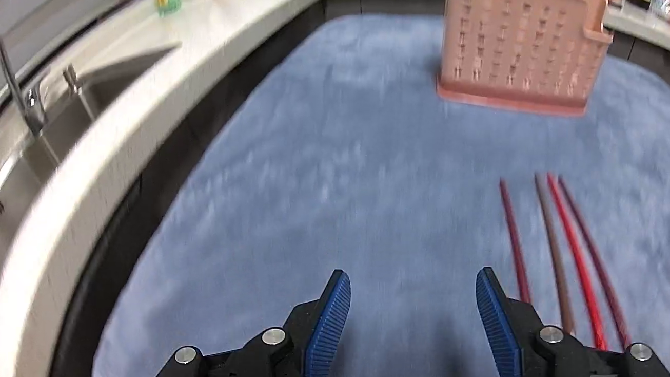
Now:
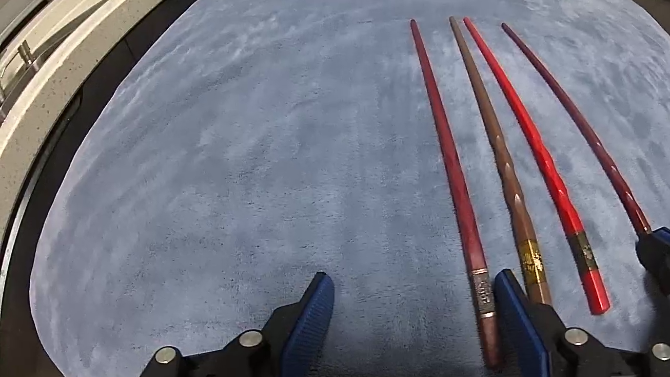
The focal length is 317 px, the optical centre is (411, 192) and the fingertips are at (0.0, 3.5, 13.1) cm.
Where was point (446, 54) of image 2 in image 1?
[533, 228]
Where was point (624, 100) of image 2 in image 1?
out of view
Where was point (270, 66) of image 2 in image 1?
[367, 225]
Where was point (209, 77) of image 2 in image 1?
[302, 227]
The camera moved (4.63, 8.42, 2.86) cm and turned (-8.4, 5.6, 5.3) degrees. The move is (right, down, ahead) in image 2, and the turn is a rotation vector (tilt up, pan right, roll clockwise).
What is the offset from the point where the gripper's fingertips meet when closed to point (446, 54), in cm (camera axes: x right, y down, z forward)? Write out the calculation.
Match in image 1: (533, 228)
Lens distortion: too large to triangulate
Estimated depth ≈ 20.8 cm
Right of the camera ≈ 2.5 cm
Down from the camera ≈ -9.8 cm
From the fingertips = (right, down, depth) - fingertips = (2.5, -9.8, 20.8) - (0.0, 3.5, 13.1) = (2.5, -13.3, 7.7) cm
Between the fingers? no
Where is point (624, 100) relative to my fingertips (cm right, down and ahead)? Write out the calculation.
Match in image 1: out of view, so can't triangulate
Estimated depth ≈ 20.3 cm
Right of the camera ≈ 17.0 cm
Down from the camera ≈ -7.3 cm
From the fingertips = (right, down, depth) - fingertips = (17.0, -7.3, 20.3) - (0.0, 3.5, 13.1) = (17.0, -10.8, 7.2) cm
Between the fingers? no
